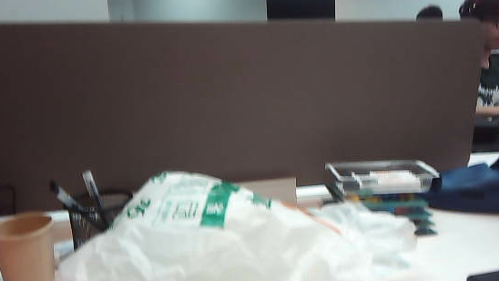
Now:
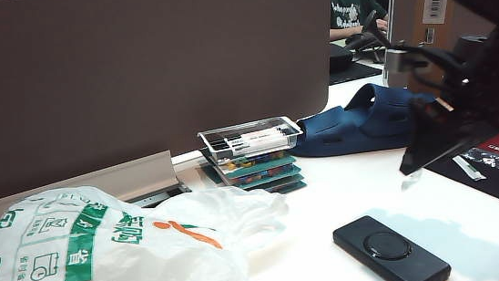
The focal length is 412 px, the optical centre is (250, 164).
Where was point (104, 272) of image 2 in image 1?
[235, 224]
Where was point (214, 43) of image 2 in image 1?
[356, 83]
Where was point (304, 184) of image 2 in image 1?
[435, 233]
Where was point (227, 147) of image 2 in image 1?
[354, 179]
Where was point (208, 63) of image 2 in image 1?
[346, 101]
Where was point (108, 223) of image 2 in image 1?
[242, 193]
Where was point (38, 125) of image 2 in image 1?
[189, 133]
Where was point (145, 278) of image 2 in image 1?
[269, 240]
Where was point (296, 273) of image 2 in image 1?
out of view
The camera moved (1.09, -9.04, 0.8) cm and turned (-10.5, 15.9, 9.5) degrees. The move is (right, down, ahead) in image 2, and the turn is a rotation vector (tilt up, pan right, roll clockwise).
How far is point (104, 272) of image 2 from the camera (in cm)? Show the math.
In image 1: (235, 224)
Lens distortion: small
Corrected for the turn = (235, 224) rotated by (10.5, -15.9, -9.5) degrees = (122, 160)
Parallax in y = 160 - 272 = -112 px
Pixels from centre = 160 - 164 = -4 px
Depth = (focal length * move down - pixels from centre * move ahead) / parallax = (412 * (-9.04) - (-4) * 0.8) / (-112) = (-3724.48 - (-3.2)) / (-112) = -3721.28 / (-112) = 33.2 cm
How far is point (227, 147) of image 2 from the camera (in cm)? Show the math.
In image 1: (354, 179)
Lens distortion: small
Corrected for the turn = (354, 179) rotated by (10.5, -15.9, -9.5) degrees = (233, 96)
Parallax in y = 96 - 147 = -51 px
Pixels from centre = 96 - 164 = -68 px
Depth = (focal length * move down - pixels from centre * move ahead) / parallax = (412 * (-9.04) - (-68) * 0.8) / (-51) = (-3724.48 - (-54.4)) / (-51) = -3670.08 / (-51) = 72.0 cm
